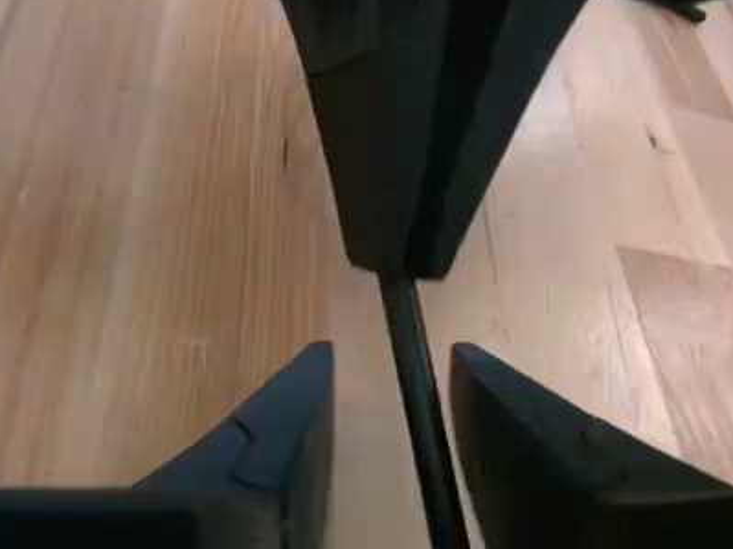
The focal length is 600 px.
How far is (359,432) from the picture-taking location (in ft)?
0.376

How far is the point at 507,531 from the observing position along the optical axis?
0.081 metres

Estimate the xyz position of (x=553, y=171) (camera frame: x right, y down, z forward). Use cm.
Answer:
(5.5, -3.1, 17.8)

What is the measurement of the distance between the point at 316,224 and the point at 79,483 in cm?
7.1

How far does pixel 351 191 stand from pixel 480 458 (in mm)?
46

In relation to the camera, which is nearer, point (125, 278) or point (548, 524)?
point (548, 524)

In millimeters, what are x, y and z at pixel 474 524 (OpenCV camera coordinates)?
(20, 47, 112)

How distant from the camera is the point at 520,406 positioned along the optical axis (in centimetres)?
8.0

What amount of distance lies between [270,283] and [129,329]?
0.097ft

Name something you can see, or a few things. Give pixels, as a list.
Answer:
- slim dark makeup brush (406,399)

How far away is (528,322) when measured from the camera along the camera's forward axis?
0.145 metres

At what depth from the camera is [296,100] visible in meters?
0.153

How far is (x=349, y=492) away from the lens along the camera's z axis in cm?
10.8

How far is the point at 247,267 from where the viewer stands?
123 millimetres

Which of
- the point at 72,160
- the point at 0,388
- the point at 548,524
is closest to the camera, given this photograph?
the point at 548,524

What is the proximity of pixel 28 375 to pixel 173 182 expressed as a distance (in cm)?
4.9

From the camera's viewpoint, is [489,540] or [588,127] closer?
[489,540]

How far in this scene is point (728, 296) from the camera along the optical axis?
0.180 metres
